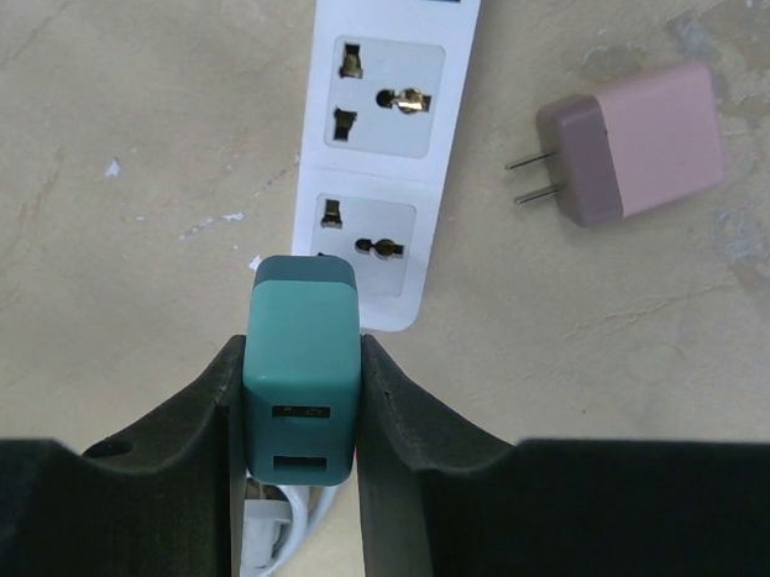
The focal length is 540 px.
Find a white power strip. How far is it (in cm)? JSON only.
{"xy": [392, 27], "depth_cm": 16.1}
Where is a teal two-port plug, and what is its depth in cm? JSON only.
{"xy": [304, 320], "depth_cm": 12.2}
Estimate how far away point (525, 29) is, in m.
0.182
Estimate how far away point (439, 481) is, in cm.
4.5
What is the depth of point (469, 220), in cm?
20.9
